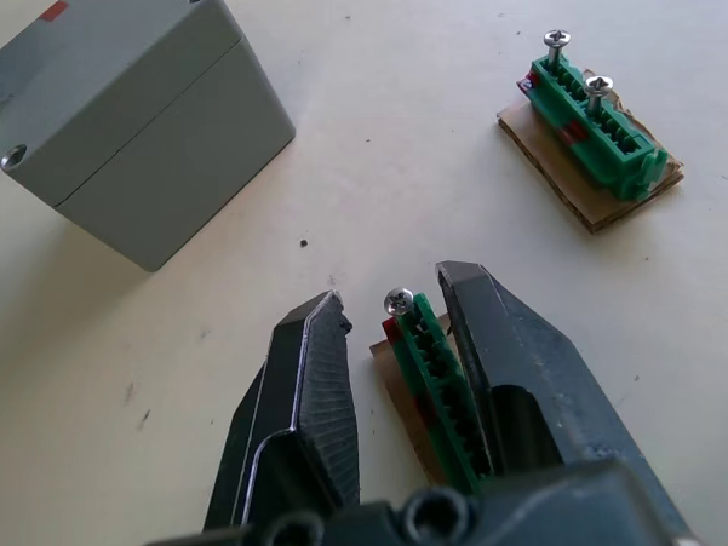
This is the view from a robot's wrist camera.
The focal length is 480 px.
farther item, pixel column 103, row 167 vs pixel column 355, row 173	pixel column 355, row 173
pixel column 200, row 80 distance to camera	5.4 in
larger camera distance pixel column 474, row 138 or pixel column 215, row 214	pixel column 215, row 214
